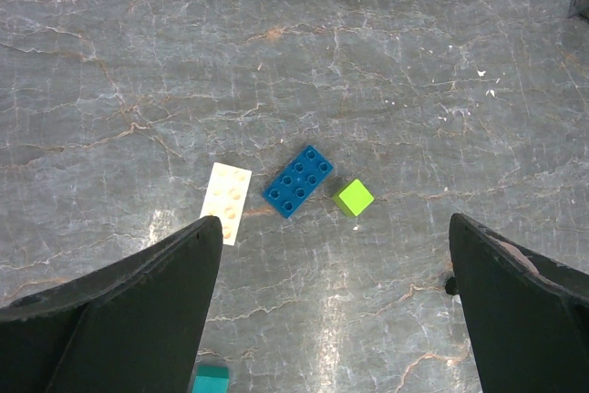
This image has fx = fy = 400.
Before I do anything, I need to know how wide the blue block at (291, 188) is.
0.03 m
How much is the width of the lime-green studded toy brick at (353, 199)?
0.03 m
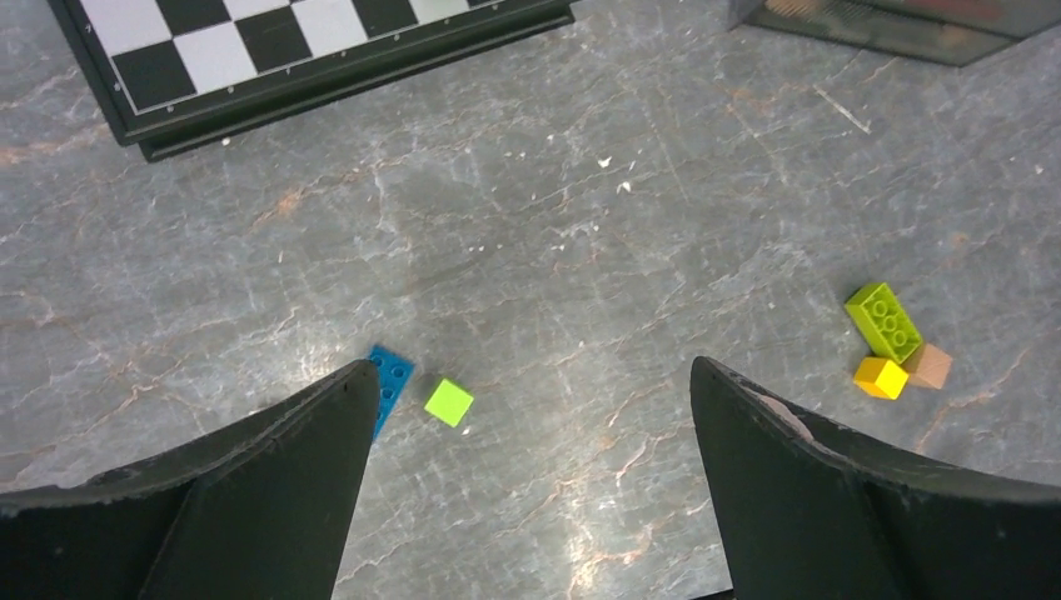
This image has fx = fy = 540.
Before I do anything, I need to know how wide the brown cube at (926, 365) is.
0.04 m
